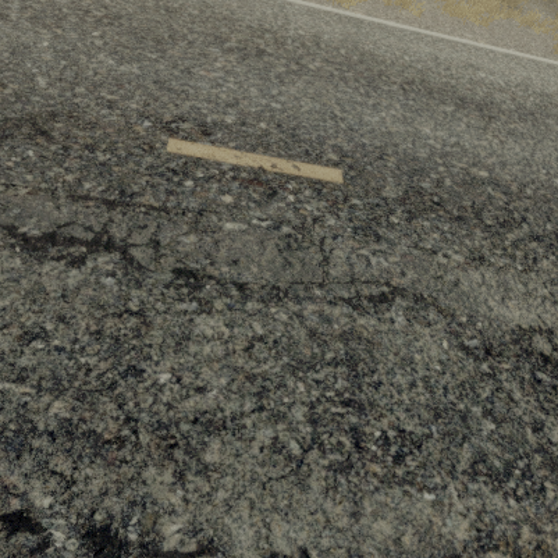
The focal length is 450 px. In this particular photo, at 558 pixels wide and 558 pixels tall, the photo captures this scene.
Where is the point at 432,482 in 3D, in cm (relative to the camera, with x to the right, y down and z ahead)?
(87, 118, 259)

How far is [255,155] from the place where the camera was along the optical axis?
387 cm

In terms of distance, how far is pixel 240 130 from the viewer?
403cm

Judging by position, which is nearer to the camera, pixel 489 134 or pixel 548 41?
pixel 489 134

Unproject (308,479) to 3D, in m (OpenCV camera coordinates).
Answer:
(0.15, 1.11, 2.39)

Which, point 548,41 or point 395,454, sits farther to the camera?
point 548,41

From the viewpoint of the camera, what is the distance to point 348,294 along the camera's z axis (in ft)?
10.6

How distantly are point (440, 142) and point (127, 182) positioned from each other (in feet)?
10.4

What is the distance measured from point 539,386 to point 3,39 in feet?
17.0

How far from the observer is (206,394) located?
2498 millimetres

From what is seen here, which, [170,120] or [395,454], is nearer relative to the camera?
[395,454]

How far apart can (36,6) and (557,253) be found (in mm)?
5430

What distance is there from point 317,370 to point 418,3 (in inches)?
277

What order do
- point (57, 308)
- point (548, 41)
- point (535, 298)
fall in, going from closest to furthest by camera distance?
point (57, 308) → point (535, 298) → point (548, 41)

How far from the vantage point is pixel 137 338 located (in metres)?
2.57

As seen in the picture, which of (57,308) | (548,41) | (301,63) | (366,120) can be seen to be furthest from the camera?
(548,41)

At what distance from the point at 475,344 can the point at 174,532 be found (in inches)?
93.5

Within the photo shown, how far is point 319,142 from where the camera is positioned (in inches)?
167

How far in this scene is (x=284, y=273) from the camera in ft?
10.4

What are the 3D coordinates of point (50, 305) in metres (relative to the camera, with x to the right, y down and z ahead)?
(-1.37, 0.16, 2.53)

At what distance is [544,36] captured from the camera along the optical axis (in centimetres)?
831

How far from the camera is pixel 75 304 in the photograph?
8.47 ft

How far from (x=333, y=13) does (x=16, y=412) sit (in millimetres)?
6273
